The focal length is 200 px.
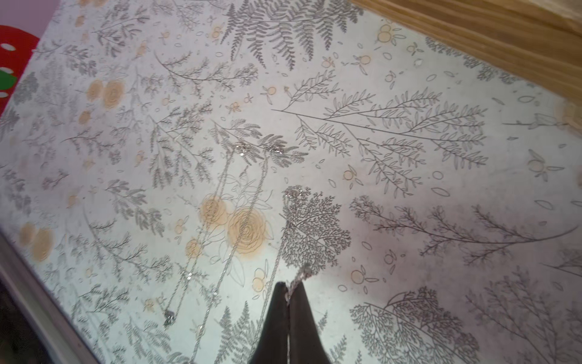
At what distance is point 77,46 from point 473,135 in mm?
518

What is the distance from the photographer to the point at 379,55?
0.176 metres

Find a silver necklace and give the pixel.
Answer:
(245,223)

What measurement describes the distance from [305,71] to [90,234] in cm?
29.7

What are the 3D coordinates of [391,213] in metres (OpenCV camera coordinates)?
(0.078, 0.025, 0.152)

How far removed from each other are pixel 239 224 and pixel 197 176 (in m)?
0.068

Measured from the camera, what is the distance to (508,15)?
13.4cm

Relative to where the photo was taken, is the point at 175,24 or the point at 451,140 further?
the point at 175,24

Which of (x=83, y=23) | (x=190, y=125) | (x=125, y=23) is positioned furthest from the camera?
(x=83, y=23)

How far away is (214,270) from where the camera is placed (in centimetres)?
18.6

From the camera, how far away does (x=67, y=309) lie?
23.0 cm

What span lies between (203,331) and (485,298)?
21.2cm

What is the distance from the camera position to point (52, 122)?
0.302 m

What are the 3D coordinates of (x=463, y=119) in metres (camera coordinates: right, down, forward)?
(0.129, -0.040, 0.149)

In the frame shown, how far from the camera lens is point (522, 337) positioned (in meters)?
0.121

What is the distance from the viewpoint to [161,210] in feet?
0.708

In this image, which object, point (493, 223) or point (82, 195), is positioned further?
point (82, 195)

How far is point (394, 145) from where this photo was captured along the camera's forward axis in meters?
0.160
